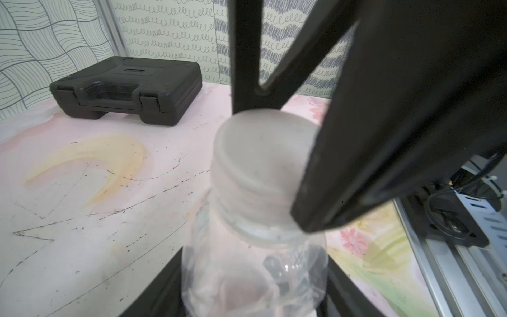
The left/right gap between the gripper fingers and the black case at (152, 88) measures 17.8 centimeters left.
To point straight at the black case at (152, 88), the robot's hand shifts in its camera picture up.
